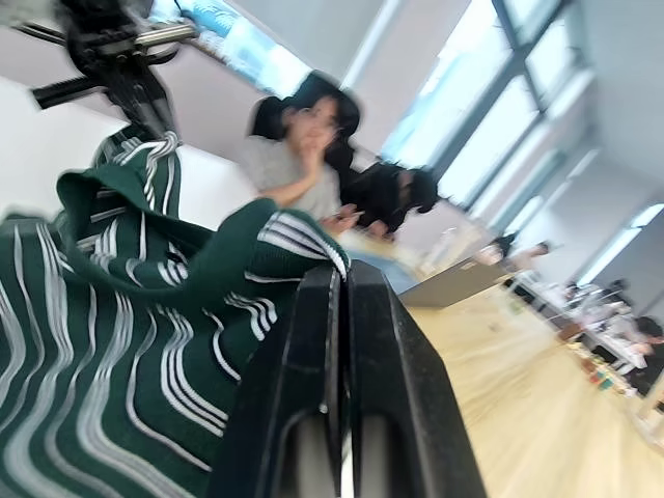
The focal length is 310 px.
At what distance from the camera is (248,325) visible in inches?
4.30

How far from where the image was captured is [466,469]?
4.9cm

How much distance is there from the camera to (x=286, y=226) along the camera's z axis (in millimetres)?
100

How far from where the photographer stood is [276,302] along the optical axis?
10.1cm

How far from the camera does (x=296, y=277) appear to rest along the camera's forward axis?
3.83 inches

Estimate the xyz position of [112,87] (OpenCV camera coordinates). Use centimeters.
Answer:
(-17.3, -13.8, 24.3)

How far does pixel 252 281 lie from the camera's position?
104mm

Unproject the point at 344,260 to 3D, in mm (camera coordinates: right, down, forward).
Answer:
(3, -1, 93)

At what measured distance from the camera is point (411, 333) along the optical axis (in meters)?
0.066

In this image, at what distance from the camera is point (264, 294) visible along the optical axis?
4.05 inches

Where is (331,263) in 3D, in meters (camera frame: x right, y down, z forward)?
(-0.001, -0.001, 0.091)

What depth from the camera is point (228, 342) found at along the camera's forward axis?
10.8 cm
